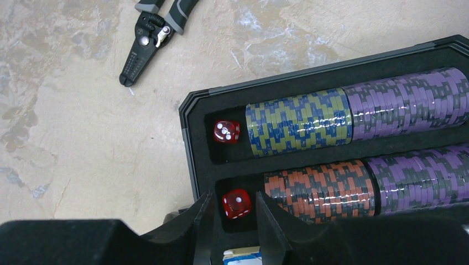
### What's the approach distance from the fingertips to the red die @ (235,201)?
It's 2.1 cm.

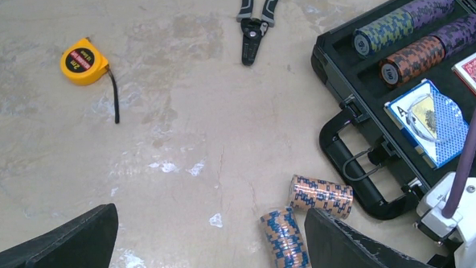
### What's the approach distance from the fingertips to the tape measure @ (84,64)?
It's 32.6 cm.

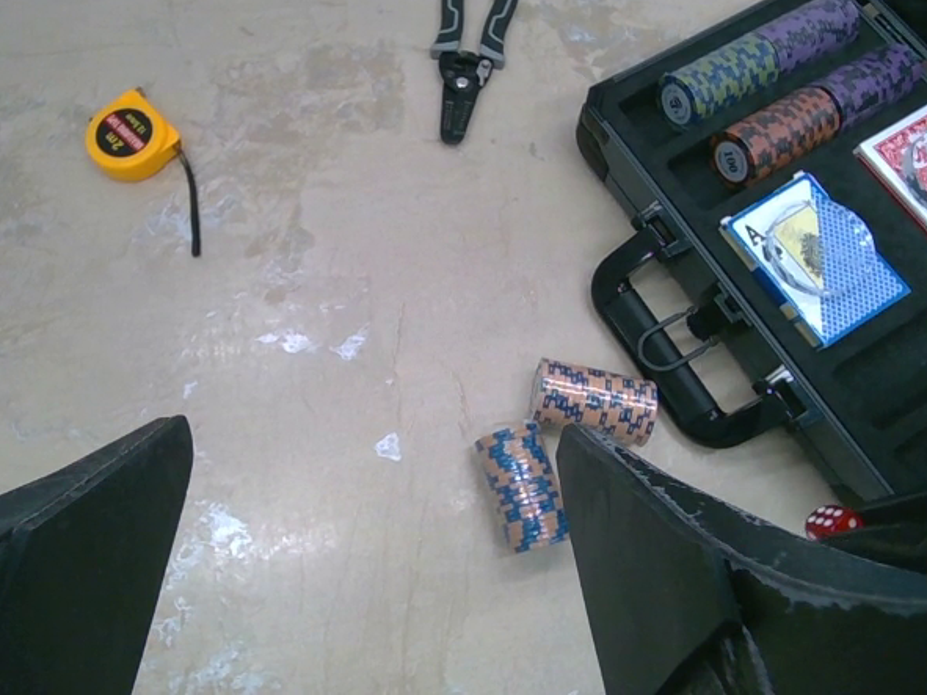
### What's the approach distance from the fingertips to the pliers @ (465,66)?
It's 39.6 cm.

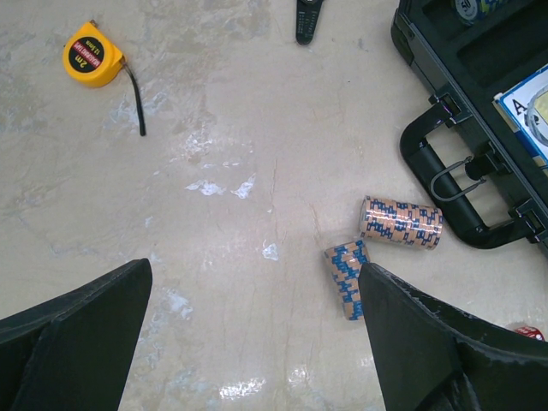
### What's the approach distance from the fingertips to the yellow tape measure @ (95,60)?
It's 29.3 cm.

